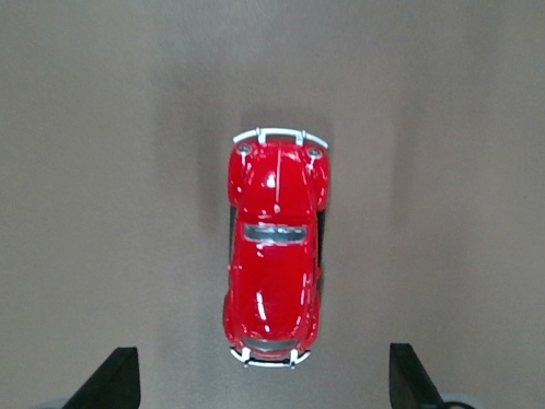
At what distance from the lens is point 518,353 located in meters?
0.224

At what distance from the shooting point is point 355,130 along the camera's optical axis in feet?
0.663

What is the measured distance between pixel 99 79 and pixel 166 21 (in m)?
0.041

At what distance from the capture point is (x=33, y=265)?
0.216 metres

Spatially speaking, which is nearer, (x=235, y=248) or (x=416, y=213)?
(x=235, y=248)

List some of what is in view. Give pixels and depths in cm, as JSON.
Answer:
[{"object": "toy", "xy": [273, 255], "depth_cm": 18.1}]

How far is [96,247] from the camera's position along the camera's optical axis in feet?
0.703

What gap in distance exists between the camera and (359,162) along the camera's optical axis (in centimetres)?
20.5

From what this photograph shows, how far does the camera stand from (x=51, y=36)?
19.5 centimetres

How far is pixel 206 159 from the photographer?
0.206 meters

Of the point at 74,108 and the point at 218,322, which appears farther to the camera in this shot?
the point at 218,322

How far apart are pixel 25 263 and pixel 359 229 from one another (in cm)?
16.7

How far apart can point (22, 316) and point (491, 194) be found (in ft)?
0.806

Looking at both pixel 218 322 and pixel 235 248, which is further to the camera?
pixel 218 322

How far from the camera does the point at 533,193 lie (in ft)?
0.677

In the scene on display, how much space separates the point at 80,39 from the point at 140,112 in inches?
1.63

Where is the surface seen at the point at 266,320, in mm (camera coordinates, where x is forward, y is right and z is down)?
(187, -2, 51)

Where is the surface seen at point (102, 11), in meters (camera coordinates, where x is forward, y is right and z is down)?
(0.193, -0.077, -0.088)
